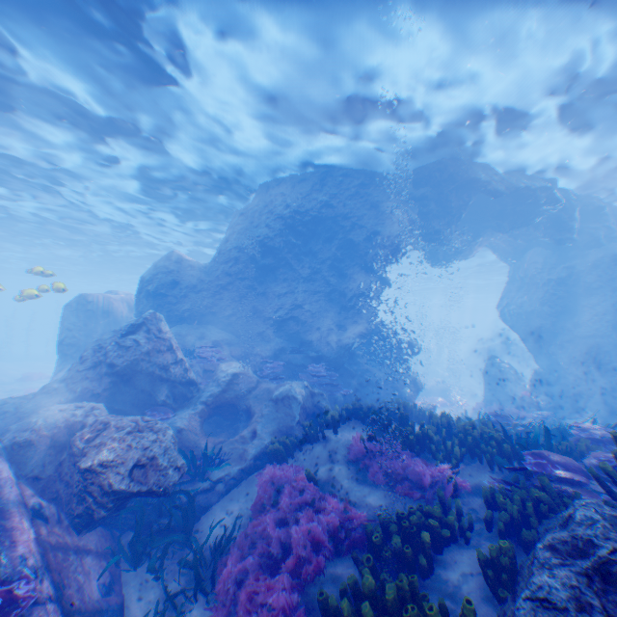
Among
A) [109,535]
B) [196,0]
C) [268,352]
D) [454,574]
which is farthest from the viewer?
[268,352]

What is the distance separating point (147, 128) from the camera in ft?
41.7

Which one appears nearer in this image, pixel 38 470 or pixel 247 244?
pixel 38 470

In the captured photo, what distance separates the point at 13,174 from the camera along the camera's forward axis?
16.8 m

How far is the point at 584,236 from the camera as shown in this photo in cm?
1733

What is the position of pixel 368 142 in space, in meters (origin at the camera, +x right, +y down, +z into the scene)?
(2.57, -7.08, 13.14)

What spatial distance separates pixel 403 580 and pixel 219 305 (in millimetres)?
13173

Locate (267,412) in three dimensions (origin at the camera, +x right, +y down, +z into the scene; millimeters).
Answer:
(-1299, 3286, 9781)

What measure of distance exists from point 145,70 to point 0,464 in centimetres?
1126

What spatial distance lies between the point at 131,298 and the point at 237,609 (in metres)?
17.6

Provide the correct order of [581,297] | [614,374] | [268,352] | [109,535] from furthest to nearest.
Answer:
[581,297], [614,374], [268,352], [109,535]

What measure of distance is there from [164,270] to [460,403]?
23.8 meters

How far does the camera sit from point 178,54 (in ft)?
30.4

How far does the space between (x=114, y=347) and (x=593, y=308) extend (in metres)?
22.6

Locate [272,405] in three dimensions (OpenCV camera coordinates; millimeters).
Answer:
(-1166, 3126, 9953)

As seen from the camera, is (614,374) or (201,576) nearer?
(201,576)

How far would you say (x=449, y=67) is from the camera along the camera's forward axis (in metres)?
9.44

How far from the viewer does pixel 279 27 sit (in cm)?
836

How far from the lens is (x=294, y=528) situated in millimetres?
5594

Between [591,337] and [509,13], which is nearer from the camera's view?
[509,13]

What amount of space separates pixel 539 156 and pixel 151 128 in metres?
16.8

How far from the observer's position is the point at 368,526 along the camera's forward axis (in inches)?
215

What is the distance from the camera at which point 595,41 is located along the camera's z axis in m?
8.49
